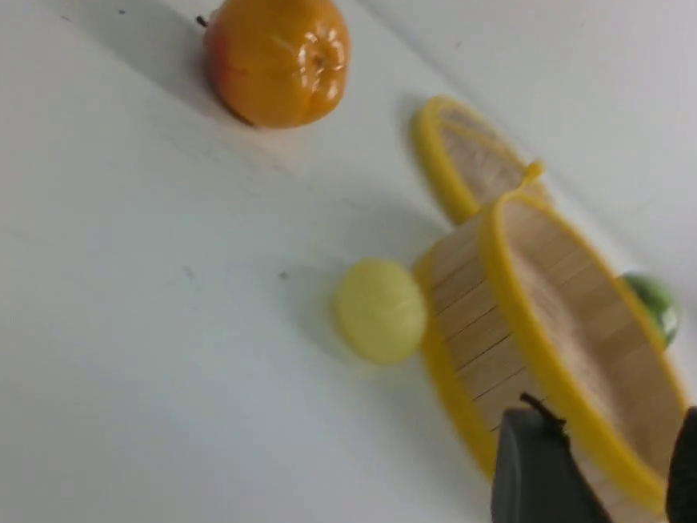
### Does the spot at pixel (206,409) appear deeper in the image than the spot at pixel (62,97)? True or false?
false

### Would you say the basket wall near (462,284) lies more than 19 centimeters from where the camera is? True or false?
true

### Depth-wise, the spot at pixel (276,284) or the spot at pixel (691,435): which comes first?
spot at pixel (691,435)

### How far away does the spot at pixel (137,159) sit from the point where this was shot in cm?
32

### In three-dimensional space, how far apart are the spot at pixel (691,435) and the basket wall near (462,284) in cm?
30

### Depth reading at the spot at pixel (597,350) in cm?
54

### Does the spot at pixel (186,82) sit beyond the 20 centimeters mark from the camera? True or false?
true

### How much is the distance from the spot at pixel (276,284) to the spot at pixel (206,409) in cm?
9

